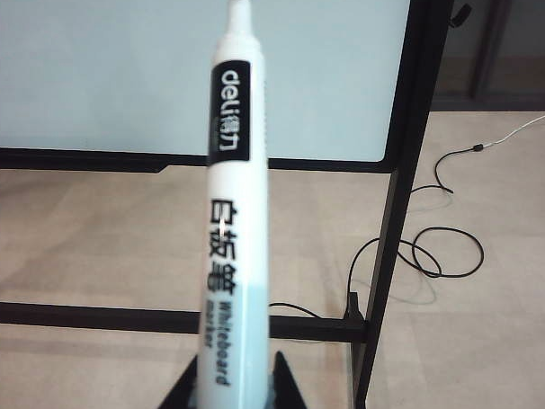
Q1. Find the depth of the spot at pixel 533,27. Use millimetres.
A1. 1846 millimetres

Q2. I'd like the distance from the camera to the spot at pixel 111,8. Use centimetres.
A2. 42.1 centimetres

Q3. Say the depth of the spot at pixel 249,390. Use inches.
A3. 3.1 inches

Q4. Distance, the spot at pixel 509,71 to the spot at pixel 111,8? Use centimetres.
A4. 209.3 centimetres

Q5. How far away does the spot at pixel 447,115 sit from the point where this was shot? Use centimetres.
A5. 202.1 centimetres

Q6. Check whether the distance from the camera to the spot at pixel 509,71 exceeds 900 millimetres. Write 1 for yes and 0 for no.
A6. 1

